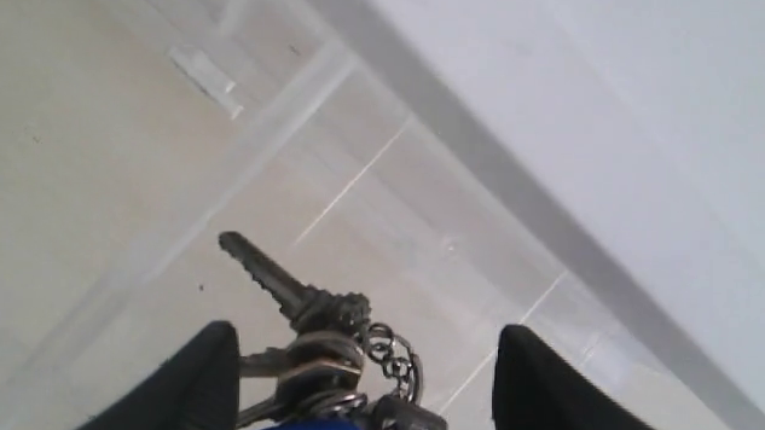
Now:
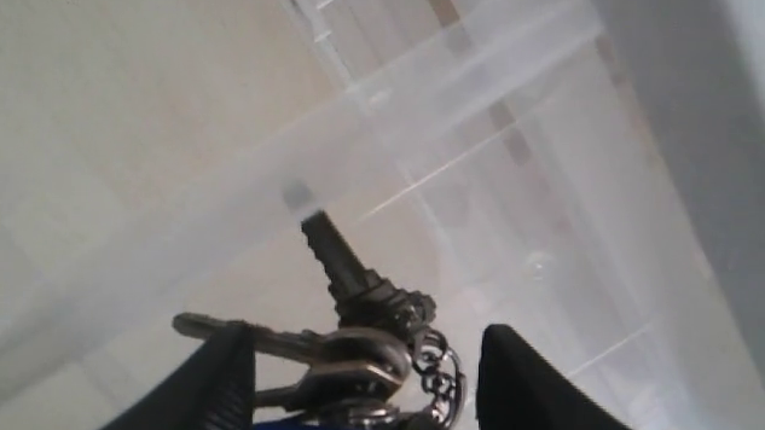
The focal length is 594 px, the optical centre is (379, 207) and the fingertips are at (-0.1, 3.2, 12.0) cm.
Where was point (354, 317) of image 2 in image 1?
[306, 328]
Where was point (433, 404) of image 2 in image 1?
[398, 386]
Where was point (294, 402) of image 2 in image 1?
[274, 409]
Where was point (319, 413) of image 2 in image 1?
[297, 412]
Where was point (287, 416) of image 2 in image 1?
[273, 424]
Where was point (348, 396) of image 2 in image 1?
[317, 392]
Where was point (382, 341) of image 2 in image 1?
[332, 340]
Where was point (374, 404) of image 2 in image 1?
[340, 393]
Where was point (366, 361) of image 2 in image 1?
[324, 359]
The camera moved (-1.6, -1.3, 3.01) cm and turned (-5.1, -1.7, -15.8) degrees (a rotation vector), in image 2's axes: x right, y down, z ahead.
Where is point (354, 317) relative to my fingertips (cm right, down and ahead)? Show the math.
Match in image 1: (306, 328)
Lens distortion: small
Corrected for the turn = (306, 328) rotated by (5.1, 1.7, 15.8) degrees = (302, 253)
Disparity in y = 253 - 317 = -64 px
Pixels from centre = 253 - 207 = 46 px
Depth = (focal length · move down - pixels from centre · move ahead) / disparity = (594 · (-1.3) - 46 · 3.01) / (-64) = (-772.2 - 138.46) / (-64) = -910.66 / (-64) = 14.2 cm
Right of the camera = (x - centre x) · depth / focal length = (354 - 379) · 14.2 / 594 = -0.6 cm
Down from the camera = (y - centre y) · depth / focal length = (317 - 207) · 14.2 / 594 = 2.6 cm
Offset = (right, down, depth) - fingertips = (-0.6, 2.6, 14.2) - (-0.1, 3.2, 12.0) = (-0.5, -0.6, 2.2) cm
Would the fingertips close on that exact spot? no
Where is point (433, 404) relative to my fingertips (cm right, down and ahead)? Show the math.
Match in image 1: (398, 386)
Lens distortion: small
Corrected for the turn = (398, 386) rotated by (5.1, 1.7, 15.8) degrees = (374, 331)
Disparity in y = 331 - 404 = -73 px
Pixels from centre = 331 - 207 = 124 px
Depth = (focal length · move down - pixels from centre · move ahead) / disparity = (594 · (-1.3) - 124 · 3.01) / (-73) = (-772.2 - 373.24) / (-73) = -1145.44 / (-73) = 15.7 cm
Right of the camera = (x - centre x) · depth / focal length = (433 - 379) · 15.7 / 594 = 1.4 cm
Down from the camera = (y - centre y) · depth / focal length = (404 - 207) · 15.7 / 594 = 5.2 cm
Offset = (right, down, depth) - fingertips = (1.4, 5.2, 15.7) - (-0.1, 3.2, 12.0) = (1.5, 2.0, 3.7) cm
Would the fingertips close on that exact spot? no
